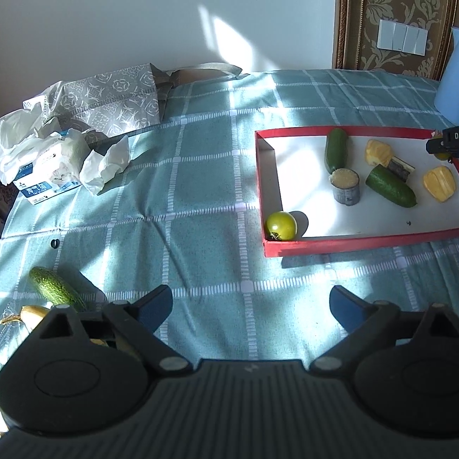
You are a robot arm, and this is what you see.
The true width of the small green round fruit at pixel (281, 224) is 33 mm.
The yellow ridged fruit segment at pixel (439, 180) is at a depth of 292 mm.
